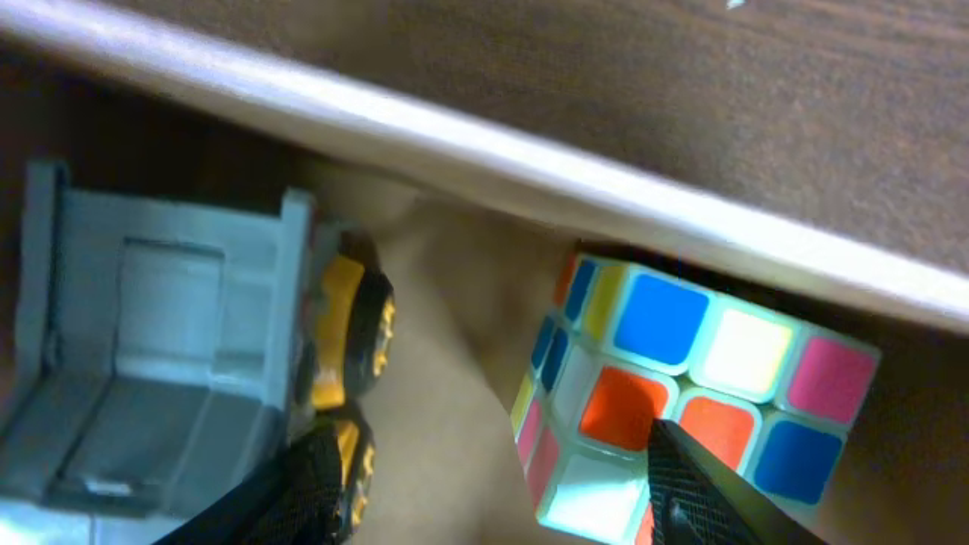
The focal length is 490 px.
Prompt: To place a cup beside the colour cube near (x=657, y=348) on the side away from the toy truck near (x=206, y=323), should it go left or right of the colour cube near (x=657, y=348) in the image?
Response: right

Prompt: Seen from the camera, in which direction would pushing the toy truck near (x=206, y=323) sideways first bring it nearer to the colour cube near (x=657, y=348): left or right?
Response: right

